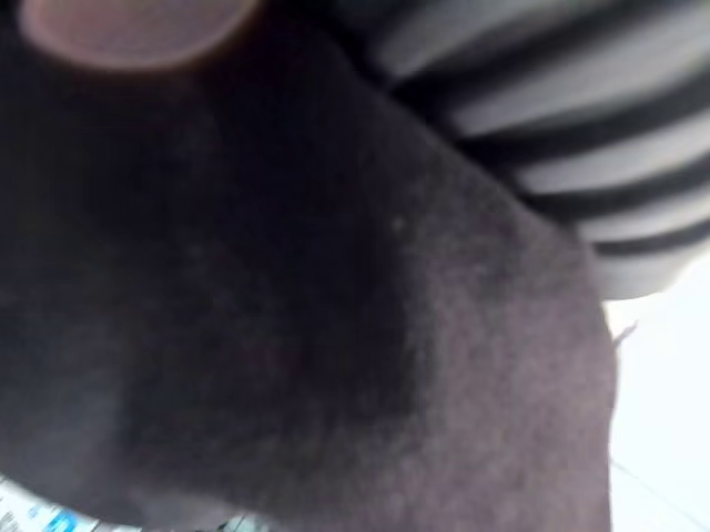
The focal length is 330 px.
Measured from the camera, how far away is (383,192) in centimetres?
6.1

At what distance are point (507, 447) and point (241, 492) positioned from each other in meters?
0.05

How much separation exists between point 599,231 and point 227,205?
77mm

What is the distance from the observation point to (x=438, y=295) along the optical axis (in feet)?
0.20

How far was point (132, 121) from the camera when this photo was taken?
0.06 meters

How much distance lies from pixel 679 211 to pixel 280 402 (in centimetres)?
9.1

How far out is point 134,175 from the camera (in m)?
0.05

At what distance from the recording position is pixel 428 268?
6.1 centimetres

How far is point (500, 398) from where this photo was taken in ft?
0.21

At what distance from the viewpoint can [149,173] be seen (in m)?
0.06

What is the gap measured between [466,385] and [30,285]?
0.228 feet

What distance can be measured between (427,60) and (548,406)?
2.72 inches

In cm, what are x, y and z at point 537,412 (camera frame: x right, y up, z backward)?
(3.5, -2.8, -6.8)

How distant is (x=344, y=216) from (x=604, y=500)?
8.3 centimetres

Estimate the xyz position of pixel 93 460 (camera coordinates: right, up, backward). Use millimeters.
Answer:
(-41, -28, -51)

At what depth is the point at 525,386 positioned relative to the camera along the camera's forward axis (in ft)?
0.22

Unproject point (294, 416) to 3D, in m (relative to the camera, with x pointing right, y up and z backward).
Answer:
(-0.011, -0.022, -0.052)

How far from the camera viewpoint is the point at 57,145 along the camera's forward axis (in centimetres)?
5.0
